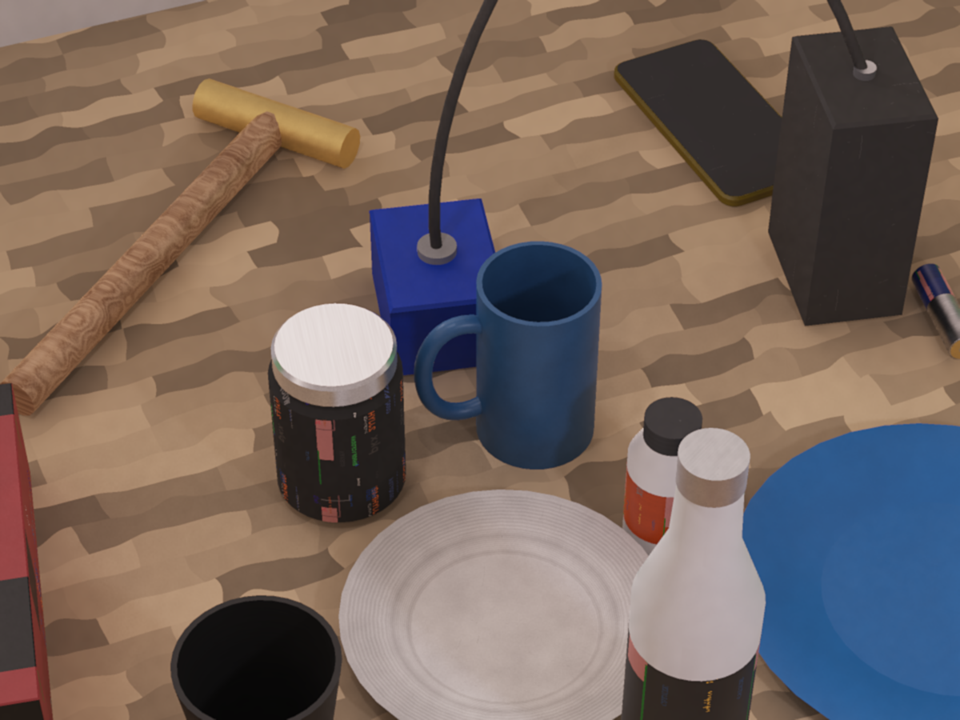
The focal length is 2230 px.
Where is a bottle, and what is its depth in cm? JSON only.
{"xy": [698, 596], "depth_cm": 96.7}
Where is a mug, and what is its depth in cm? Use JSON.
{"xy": [526, 358], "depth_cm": 118.1}
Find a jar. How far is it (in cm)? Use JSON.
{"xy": [338, 413], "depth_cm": 114.9}
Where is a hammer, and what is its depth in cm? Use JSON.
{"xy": [181, 224], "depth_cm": 135.3}
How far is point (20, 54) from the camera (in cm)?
151.2
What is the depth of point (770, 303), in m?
1.338
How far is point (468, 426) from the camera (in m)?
1.265
